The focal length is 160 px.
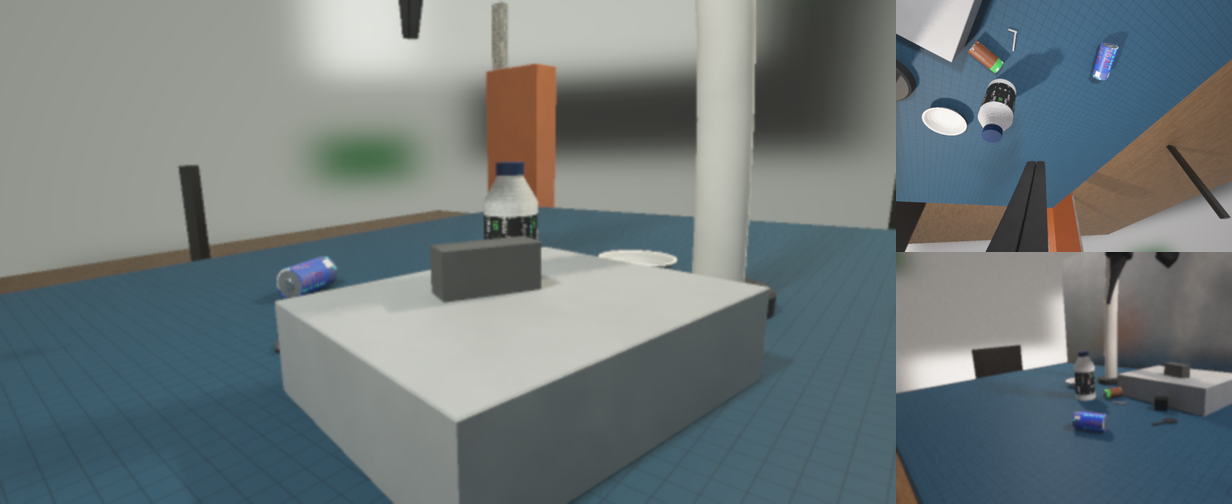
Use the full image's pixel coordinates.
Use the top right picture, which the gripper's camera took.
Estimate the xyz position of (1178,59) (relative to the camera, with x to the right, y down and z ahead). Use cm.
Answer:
(25.1, -14.7, 35.0)

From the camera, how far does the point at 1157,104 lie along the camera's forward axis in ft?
1.439

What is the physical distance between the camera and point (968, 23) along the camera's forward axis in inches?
8.67

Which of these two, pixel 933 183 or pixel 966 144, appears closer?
pixel 966 144

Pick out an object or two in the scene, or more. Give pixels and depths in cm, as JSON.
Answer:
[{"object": "hex key", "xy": [1015, 38], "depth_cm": 27.4}, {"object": "bowl", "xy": [944, 121], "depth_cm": 37.2}, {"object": "battery", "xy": [1105, 60], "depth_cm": 29.6}, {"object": "bottle", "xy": [997, 109], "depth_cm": 26.0}]

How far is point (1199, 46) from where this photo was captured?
336 mm

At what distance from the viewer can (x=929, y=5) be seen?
0.188 meters

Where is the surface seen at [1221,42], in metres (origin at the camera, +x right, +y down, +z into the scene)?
(0.333, -0.177, 0.337)

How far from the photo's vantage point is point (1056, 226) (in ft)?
4.099

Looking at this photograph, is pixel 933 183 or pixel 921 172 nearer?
pixel 921 172

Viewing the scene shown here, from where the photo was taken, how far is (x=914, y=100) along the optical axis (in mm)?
330

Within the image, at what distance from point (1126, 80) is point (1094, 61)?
0.097 m

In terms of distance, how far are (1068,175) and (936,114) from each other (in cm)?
47.7

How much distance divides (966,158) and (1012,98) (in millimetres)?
304

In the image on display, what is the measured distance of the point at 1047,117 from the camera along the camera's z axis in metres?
0.414

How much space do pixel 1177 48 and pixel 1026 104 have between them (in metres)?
0.347

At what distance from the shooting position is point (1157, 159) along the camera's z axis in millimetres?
2077

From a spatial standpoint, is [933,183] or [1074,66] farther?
[933,183]
